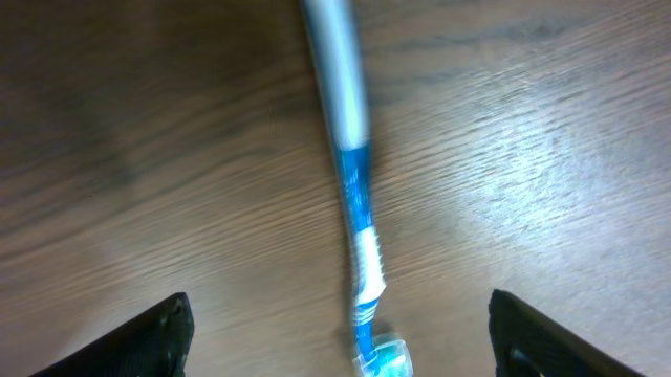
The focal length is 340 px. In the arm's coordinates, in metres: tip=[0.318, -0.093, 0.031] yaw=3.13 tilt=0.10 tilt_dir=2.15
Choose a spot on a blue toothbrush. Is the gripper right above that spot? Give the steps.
Blue toothbrush: at (383, 356)
Where the gripper would land: (326, 224)
Offset right in the image ≈ 0.027 m
Offset up in the image ≈ -0.073 m
Image right, in the arm's axes = (cos(yaw), sin(yaw)) = (cos(3.13), sin(3.13)) = (-1.000, 0.012)
Image up, in the arm's axes = (-sin(yaw), cos(yaw)) = (-0.012, -1.000)
Move = offset right * image right + offset up * image up = 0.027 * (-1.000, 0.012) + (-0.073) * (-0.012, -1.000) = (-0.026, 0.073) m
Target = tip + move = (0.318, -0.093) + (-0.026, 0.073) = (0.292, -0.020) m
Distance to move = sqrt((-0.026)^2 + 0.073^2) = 0.077 m
Lined up (within 0.02 m)? 0.077 >= 0.02, so no
